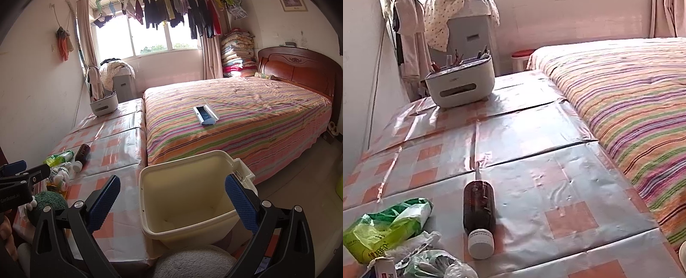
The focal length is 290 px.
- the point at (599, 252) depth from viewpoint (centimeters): 28.9
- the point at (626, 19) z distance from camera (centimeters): 255.5
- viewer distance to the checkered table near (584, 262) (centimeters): 28.0
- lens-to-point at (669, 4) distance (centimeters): 226.0
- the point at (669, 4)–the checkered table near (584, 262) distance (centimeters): 278.4
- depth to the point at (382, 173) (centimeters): 60.0
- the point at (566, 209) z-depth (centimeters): 36.6
